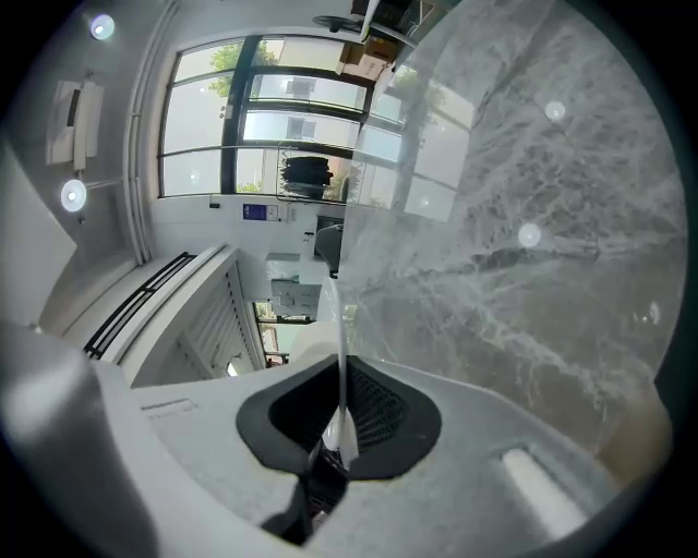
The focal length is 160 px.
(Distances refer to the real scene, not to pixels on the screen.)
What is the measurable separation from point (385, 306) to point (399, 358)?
0.083 m

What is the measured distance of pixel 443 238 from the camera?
146 mm

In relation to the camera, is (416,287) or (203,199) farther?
(203,199)

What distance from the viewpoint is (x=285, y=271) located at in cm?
316.1

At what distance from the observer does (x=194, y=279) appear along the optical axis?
1961 millimetres

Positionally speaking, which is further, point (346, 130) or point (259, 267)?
point (259, 267)

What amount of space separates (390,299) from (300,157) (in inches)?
114.69

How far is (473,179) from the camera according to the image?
10.6 cm

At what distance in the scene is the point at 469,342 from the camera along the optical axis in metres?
0.109

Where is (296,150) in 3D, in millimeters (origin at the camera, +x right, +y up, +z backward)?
(-945, 2384, -2613)

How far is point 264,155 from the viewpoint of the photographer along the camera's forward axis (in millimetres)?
2558

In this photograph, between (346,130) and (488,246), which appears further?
(346,130)

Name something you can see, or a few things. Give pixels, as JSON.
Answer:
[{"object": "plate", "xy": [343, 326]}]

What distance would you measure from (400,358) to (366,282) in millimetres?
175

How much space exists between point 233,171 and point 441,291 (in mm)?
3936

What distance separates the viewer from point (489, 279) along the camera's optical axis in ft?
0.322

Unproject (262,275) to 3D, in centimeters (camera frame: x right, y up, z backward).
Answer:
(-189.1, 2.9, -349.3)

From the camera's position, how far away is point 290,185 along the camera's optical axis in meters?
2.530
